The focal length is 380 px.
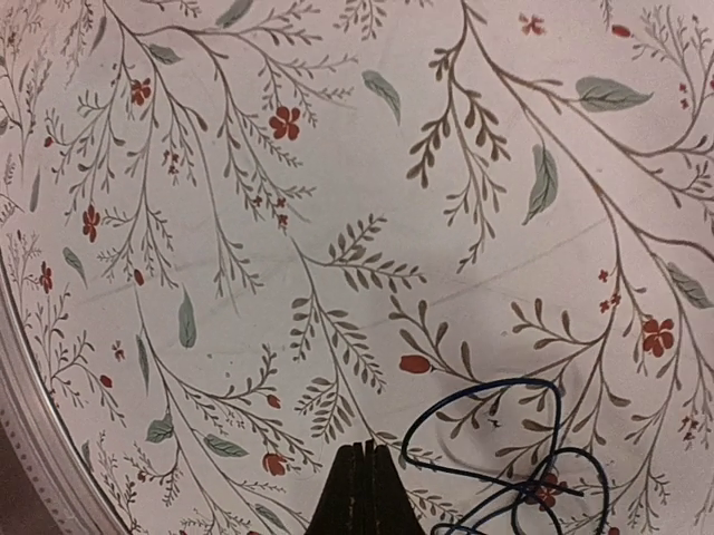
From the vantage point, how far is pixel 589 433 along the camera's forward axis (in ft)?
0.39

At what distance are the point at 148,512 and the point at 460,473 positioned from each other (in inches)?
7.54

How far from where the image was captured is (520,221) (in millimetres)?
120

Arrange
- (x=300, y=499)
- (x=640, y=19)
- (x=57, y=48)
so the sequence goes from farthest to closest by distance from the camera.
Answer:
(x=57, y=48)
(x=300, y=499)
(x=640, y=19)

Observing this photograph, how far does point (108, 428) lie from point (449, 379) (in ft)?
0.64

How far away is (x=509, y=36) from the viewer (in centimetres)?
11.5

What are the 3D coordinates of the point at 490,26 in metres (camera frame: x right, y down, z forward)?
(0.049, -0.089, 0.116)

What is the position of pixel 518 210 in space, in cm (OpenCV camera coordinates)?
(5.4, -1.9, 12.0)

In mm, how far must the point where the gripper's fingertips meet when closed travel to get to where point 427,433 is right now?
48

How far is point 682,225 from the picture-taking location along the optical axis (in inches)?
4.11

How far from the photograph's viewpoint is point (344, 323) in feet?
0.45

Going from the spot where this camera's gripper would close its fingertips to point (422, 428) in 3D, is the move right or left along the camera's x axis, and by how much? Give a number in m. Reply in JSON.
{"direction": "right", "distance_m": 0.023}

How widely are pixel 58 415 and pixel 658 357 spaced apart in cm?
33.9

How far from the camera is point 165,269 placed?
0.16 metres

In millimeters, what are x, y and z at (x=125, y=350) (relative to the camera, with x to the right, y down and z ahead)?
(-119, 44, 167)

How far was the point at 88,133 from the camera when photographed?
166mm

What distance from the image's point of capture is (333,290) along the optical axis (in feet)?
0.45

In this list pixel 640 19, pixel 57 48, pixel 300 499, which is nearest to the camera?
pixel 640 19

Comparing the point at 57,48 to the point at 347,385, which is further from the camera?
the point at 57,48

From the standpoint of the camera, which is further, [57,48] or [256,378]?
[57,48]

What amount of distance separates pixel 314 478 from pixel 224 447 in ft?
0.15

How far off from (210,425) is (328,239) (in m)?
0.10

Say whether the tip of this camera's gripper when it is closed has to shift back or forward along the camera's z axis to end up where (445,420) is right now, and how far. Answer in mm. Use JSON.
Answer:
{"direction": "forward", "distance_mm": 37}

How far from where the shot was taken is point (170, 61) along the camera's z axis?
0.15m

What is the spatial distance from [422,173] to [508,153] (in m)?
0.03

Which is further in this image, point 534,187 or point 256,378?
point 256,378

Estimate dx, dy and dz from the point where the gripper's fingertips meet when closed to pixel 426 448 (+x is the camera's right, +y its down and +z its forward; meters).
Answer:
(0.025, 0.018, 0.040)
